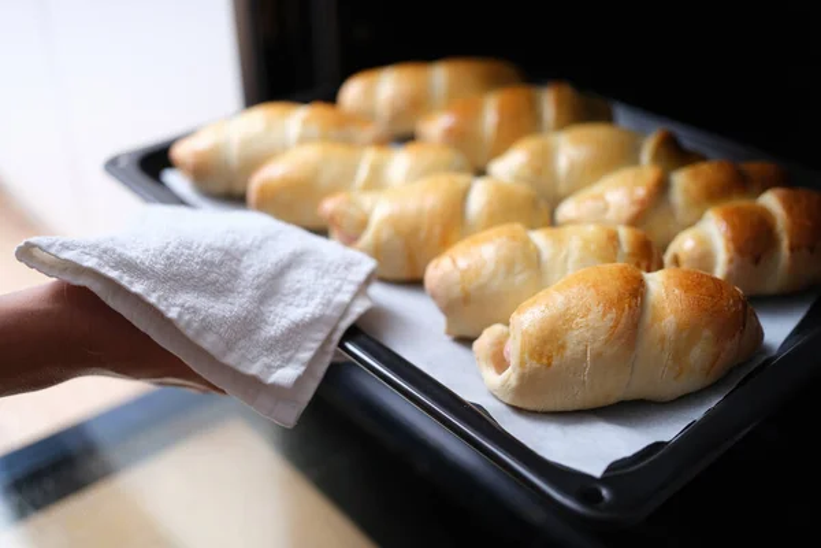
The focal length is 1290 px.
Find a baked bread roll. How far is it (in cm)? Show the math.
Pixel: (619, 339)
Endpoints: (476, 360), (756, 317)
Apparent span = √((756 − 476)² + (360 − 317)²) = 283 px
Real span ≈ 12.0 cm
Distance = focal length × real span / apparent span = 1290 × 12.0 / 283 = 54.7 cm
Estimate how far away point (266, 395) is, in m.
0.569
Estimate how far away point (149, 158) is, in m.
0.749
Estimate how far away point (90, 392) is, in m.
0.619
